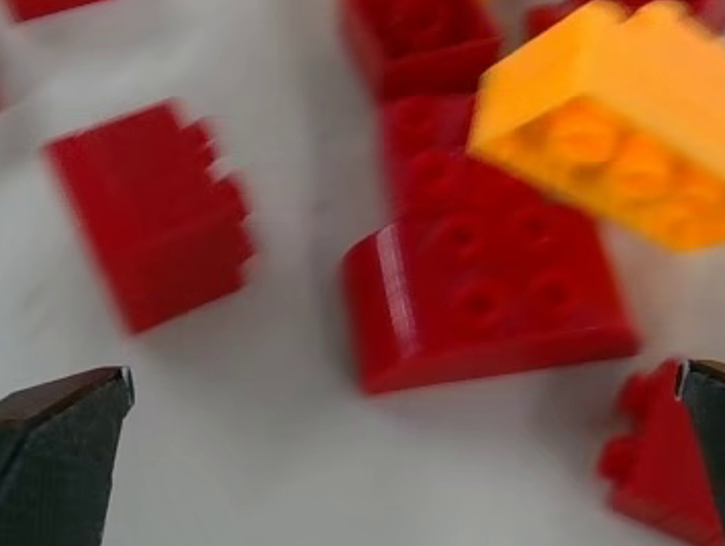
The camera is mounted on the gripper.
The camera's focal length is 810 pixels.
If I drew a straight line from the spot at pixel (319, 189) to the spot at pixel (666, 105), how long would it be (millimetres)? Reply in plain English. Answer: A string stretched from the spot at pixel (319, 189) to the spot at pixel (666, 105) would measure 78 millimetres.
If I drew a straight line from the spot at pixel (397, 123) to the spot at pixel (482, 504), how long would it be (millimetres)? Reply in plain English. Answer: A string stretched from the spot at pixel (397, 123) to the spot at pixel (482, 504) would measure 79 millimetres.
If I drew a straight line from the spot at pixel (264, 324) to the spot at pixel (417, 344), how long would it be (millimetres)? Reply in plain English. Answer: A string stretched from the spot at pixel (264, 324) to the spot at pixel (417, 344) would measure 40 millimetres.
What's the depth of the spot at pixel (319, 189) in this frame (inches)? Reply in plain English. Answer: The camera is separated from the spot at pixel (319, 189) by 7.4 inches.
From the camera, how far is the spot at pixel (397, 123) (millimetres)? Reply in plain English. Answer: Seen from the camera, the spot at pixel (397, 123) lies at a depth of 170 millimetres.
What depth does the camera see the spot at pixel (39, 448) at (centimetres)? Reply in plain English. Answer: The depth of the spot at pixel (39, 448) is 7.4 centimetres.
